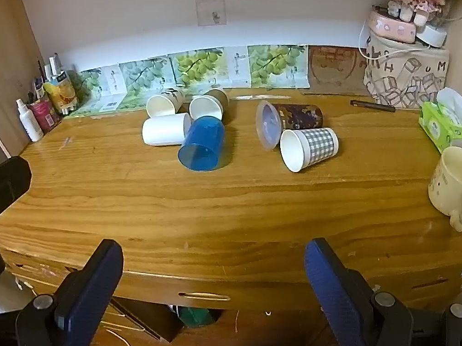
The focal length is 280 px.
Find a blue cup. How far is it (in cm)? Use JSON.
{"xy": [199, 154], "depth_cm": 50.2}
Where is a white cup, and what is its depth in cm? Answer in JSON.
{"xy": [168, 129], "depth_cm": 55.3}
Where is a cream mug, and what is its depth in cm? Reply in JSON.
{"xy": [453, 199], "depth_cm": 32.2}
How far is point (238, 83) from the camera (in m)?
0.754
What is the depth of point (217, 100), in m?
0.580
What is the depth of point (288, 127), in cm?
48.7
